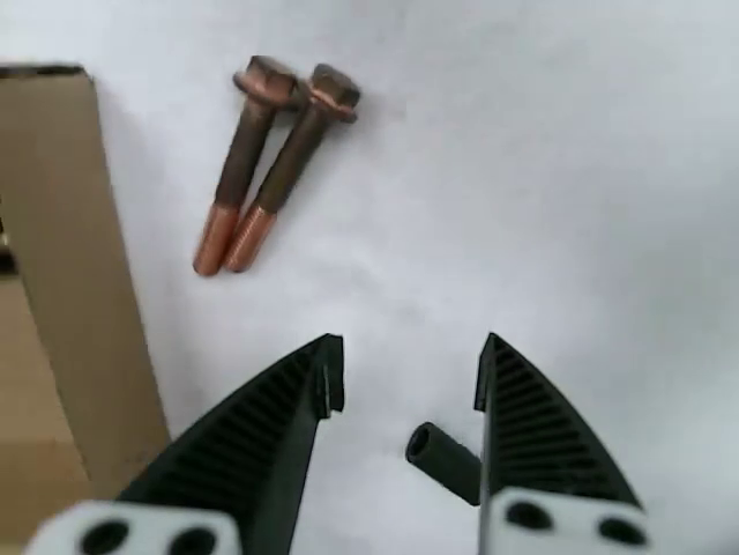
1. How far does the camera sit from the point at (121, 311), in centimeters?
19.1
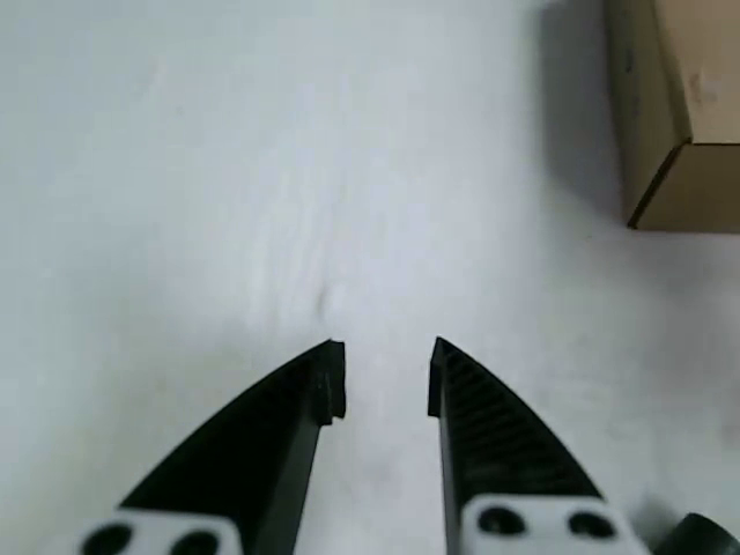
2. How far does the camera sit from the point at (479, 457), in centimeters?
9.1
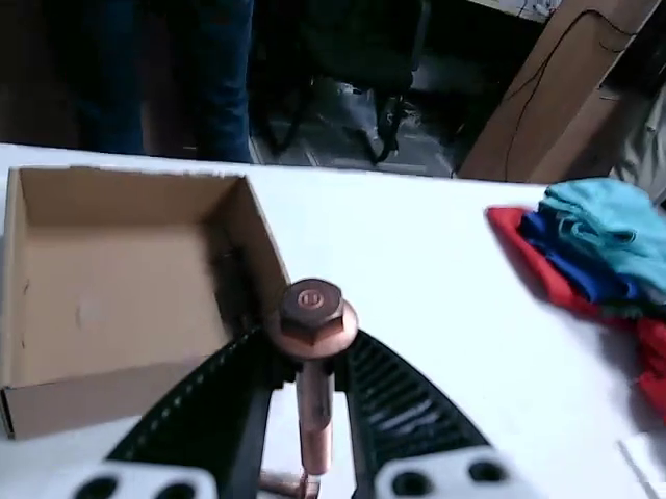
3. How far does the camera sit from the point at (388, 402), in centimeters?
9.7
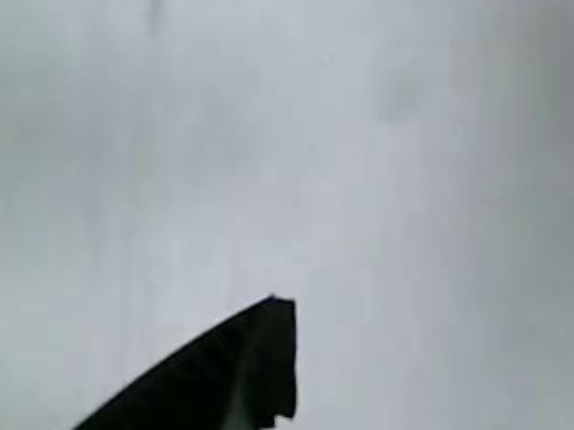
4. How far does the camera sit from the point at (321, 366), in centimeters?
23.3
